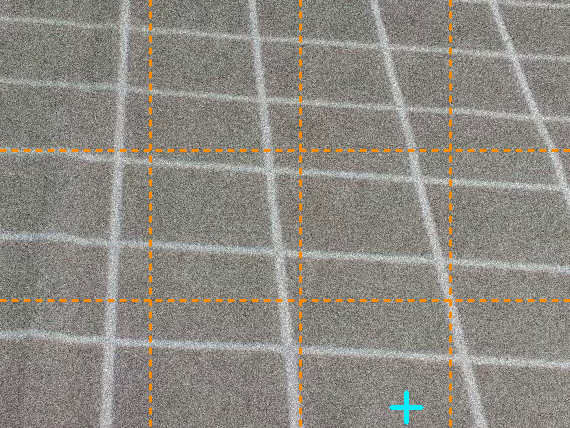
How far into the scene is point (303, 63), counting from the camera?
43.6 cm.
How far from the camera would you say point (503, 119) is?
43.0 cm.
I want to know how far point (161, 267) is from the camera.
34.4 cm.
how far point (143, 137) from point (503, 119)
12.8 cm.
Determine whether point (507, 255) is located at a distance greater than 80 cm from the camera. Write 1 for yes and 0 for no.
0
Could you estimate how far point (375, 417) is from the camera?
31.6 cm.
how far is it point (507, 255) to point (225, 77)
11.7 cm.
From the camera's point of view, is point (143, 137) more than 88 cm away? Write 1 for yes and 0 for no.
0
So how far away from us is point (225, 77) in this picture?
42.2 cm.
